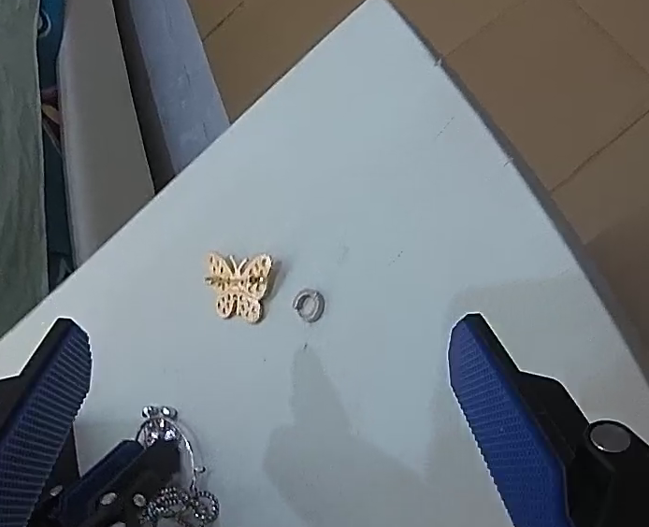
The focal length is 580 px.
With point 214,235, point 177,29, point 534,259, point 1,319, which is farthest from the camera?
point 177,29

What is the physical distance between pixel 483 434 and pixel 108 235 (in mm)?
701

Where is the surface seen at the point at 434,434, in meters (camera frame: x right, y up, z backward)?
(0.038, -0.060, -0.191)

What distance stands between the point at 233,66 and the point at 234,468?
0.921 metres

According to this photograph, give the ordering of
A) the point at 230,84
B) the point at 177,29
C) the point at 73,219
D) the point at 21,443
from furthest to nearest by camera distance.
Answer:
1. the point at 177,29
2. the point at 230,84
3. the point at 73,219
4. the point at 21,443

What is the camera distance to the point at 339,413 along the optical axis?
0.215 metres

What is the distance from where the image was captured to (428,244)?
20.9 cm

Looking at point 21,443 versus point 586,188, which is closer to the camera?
point 21,443

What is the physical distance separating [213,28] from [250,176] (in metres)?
0.958

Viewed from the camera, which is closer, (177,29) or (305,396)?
(305,396)

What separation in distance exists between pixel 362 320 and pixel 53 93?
828 mm

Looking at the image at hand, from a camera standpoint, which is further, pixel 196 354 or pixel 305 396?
pixel 196 354

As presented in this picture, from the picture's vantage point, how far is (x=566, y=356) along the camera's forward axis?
0.170 meters

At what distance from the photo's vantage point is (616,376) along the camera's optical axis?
158mm

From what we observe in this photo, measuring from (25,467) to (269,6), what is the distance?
1.065m

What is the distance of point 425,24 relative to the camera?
78.8 centimetres

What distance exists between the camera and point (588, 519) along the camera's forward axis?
0.071m

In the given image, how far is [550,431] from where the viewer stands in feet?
0.278

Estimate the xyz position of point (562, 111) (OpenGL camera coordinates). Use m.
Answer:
(0.291, 0.173, -0.638)

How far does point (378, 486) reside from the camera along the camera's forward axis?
198 millimetres

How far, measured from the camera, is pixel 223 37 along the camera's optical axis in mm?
1074

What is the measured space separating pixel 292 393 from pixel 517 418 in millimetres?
149

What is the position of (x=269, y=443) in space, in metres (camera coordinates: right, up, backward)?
(-0.021, -0.075, -0.230)
